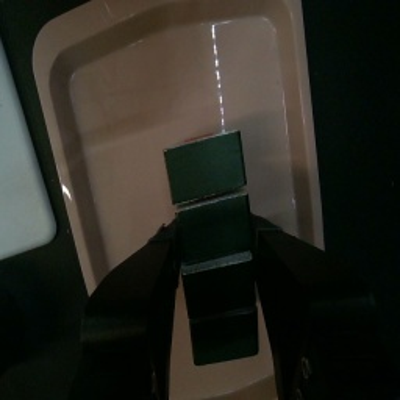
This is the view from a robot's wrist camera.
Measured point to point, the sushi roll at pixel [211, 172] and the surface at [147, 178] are 0.059m apart.
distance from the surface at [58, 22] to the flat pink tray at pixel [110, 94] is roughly 0.038m
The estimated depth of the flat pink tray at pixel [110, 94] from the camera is 0.147m.
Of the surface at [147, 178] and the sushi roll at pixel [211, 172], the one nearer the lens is the sushi roll at pixel [211, 172].
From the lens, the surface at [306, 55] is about 0.153m away.
